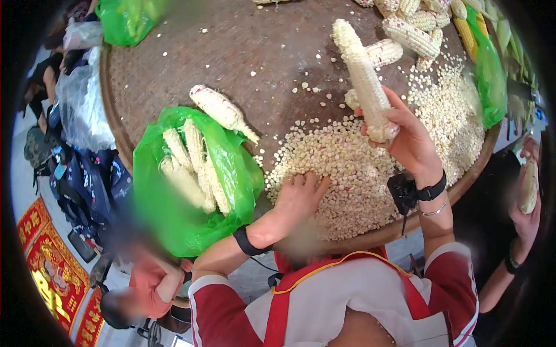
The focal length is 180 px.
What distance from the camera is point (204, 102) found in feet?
0.990

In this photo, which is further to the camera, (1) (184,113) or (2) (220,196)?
(2) (220,196)

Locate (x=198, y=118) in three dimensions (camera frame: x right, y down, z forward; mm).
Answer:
(-155, -96, 295)

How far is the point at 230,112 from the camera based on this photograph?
1.012 ft

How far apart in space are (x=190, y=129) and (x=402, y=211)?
0.438 m

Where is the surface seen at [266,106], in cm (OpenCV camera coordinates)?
(-3.2, -12.8, 33.8)

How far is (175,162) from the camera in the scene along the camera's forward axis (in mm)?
358

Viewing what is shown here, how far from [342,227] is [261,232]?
23.1 cm

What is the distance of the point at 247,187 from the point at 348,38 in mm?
297

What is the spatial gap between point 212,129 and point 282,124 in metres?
0.139

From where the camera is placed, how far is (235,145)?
0.318m

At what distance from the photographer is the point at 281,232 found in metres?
0.283

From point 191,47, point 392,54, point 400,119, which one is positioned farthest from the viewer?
point 191,47

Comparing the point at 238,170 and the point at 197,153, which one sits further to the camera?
the point at 197,153

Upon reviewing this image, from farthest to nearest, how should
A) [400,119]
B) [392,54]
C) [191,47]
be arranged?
[191,47] → [392,54] → [400,119]

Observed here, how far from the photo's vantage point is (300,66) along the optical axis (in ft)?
0.958

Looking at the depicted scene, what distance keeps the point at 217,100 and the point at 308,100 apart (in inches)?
6.92

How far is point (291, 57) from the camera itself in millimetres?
285

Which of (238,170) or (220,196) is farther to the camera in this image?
(220,196)

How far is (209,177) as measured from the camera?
13.27 inches

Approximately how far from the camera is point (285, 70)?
0.299 meters

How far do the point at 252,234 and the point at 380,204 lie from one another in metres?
0.313

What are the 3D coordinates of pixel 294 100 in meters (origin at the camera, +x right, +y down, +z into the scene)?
(0.024, -0.136, 0.323)
